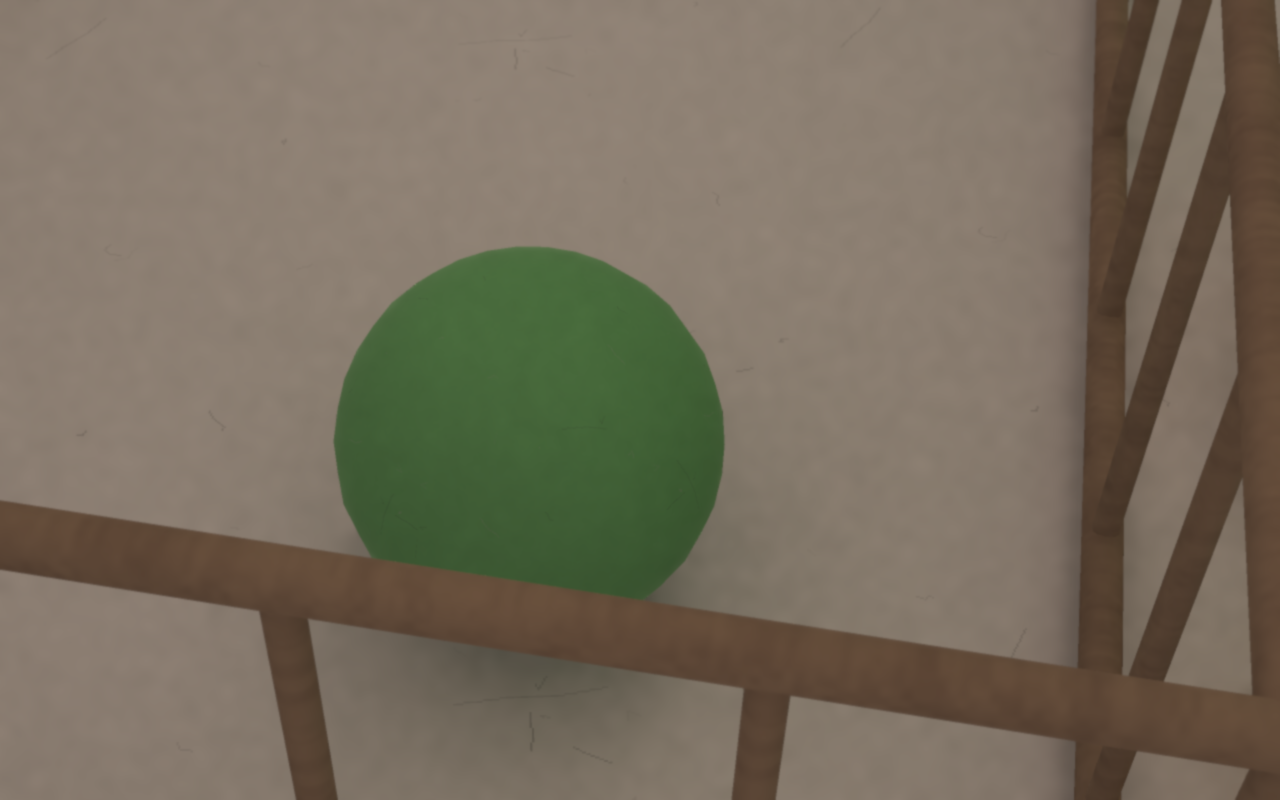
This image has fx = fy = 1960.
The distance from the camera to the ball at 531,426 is 25.9 cm.
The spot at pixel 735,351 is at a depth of 34.1 cm.
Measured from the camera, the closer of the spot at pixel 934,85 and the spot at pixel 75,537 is the spot at pixel 75,537.
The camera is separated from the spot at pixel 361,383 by 27.2 cm.
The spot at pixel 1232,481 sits 22.0 cm from the camera.
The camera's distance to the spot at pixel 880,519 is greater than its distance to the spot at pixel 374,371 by 4.5 cm.
